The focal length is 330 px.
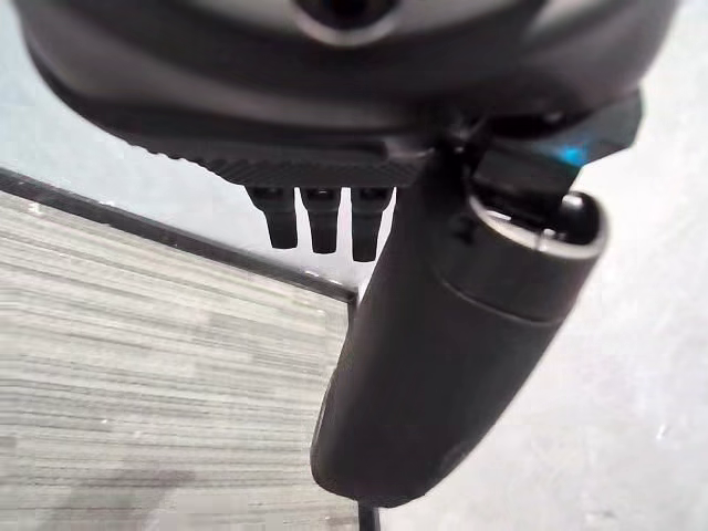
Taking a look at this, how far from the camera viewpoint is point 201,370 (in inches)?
25.83

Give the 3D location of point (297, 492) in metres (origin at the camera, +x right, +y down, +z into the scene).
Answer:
(-0.114, 0.425, 0.659)

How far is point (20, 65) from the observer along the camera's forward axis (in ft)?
1.483

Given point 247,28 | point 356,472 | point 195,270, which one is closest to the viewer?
point 247,28

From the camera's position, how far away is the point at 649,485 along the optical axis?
36.3 centimetres

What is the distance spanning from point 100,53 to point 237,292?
0.790 m

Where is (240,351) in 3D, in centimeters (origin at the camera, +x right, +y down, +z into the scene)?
(-24.8, 16.1, 72.5)

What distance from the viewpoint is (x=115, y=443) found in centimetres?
52.0

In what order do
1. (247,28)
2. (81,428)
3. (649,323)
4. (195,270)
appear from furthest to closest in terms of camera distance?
(195,270) → (81,428) → (649,323) → (247,28)

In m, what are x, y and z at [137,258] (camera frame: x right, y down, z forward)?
(-0.446, -0.038, 0.687)

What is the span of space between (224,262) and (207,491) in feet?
1.499

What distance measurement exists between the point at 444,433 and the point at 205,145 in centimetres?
7.0

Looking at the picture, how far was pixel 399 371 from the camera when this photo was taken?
67 mm

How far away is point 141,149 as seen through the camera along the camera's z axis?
0.560 m

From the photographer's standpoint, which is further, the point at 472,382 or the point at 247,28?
the point at 472,382

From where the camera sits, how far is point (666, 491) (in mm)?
350

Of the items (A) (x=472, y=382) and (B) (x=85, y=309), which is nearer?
(A) (x=472, y=382)

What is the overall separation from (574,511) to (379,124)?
0.547m

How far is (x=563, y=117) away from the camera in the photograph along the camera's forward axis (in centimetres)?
4.7

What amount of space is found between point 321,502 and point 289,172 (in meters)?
0.779

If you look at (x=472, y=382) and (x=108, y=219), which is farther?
(x=108, y=219)

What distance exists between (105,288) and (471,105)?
0.749 metres

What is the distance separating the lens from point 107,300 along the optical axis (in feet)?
2.009
